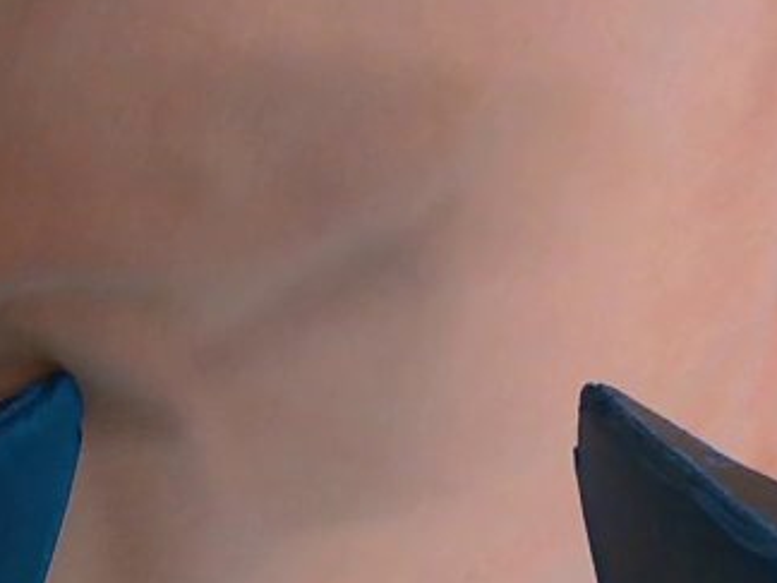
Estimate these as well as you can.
<question>What's the straight-line gap from fingertip to the orange cloth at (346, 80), in inches?</question>
<answer>Approx. 2.1 in</answer>
